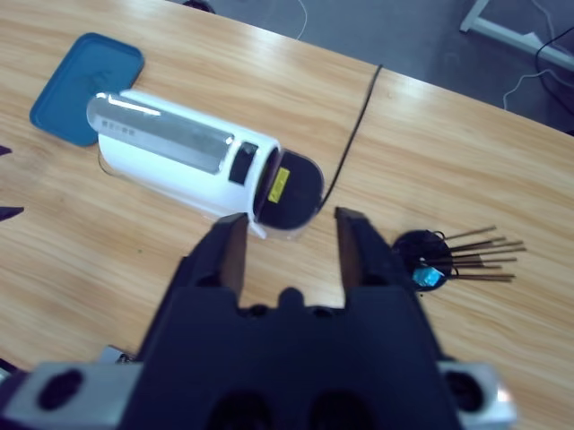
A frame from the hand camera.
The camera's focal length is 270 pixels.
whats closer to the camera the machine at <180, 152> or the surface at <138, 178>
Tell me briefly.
Closer: the machine at <180, 152>
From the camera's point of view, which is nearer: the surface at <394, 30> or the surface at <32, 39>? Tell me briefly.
The surface at <32, 39>.
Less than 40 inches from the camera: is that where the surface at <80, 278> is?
yes
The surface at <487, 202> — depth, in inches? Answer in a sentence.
The surface at <487, 202> sits about 20.0 inches away.
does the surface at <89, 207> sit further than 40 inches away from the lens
no
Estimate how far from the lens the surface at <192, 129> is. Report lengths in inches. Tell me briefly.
About 11.6 inches.
